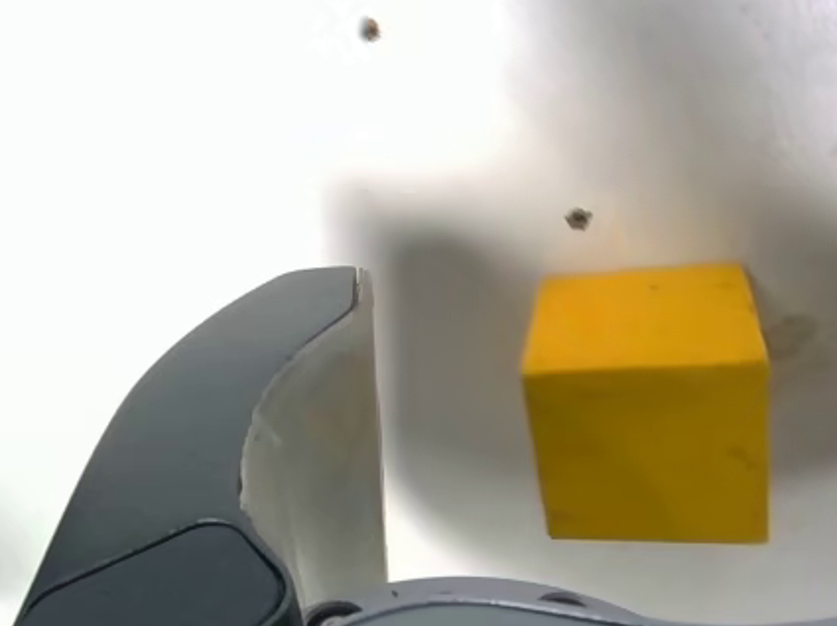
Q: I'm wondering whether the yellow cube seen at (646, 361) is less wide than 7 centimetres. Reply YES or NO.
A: YES
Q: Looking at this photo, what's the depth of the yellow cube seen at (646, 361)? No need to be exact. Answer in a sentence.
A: Along the camera's viewing axis, the yellow cube seen at (646, 361) is 13 centimetres out.
